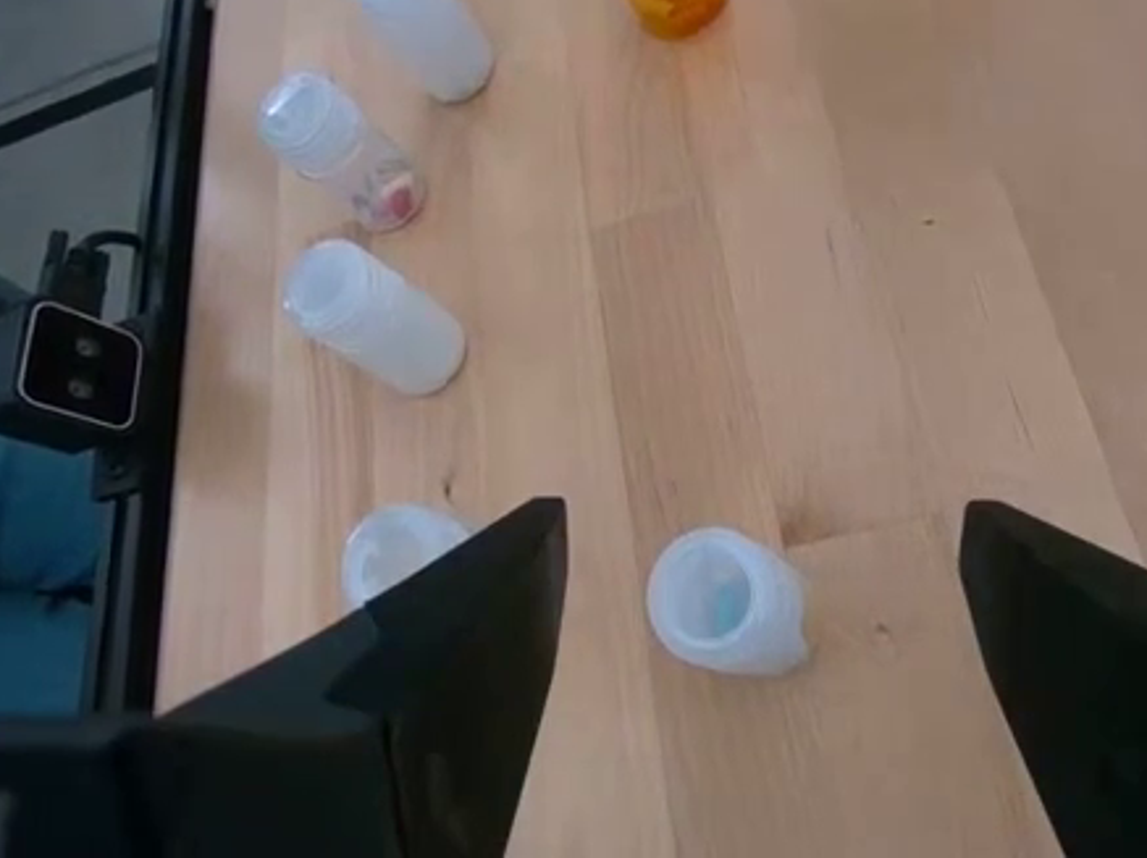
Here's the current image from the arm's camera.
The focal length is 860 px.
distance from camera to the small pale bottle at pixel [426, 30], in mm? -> The camera is 328 mm from the small pale bottle at pixel [426, 30].
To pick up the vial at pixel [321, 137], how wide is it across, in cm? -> Probably around 2.8 cm.
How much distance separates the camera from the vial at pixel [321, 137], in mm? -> Somewhere near 301 mm.
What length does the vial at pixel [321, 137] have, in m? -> 0.067 m end to end.
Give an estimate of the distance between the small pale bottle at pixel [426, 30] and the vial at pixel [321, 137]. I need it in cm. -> Straight line: 6.3 cm.
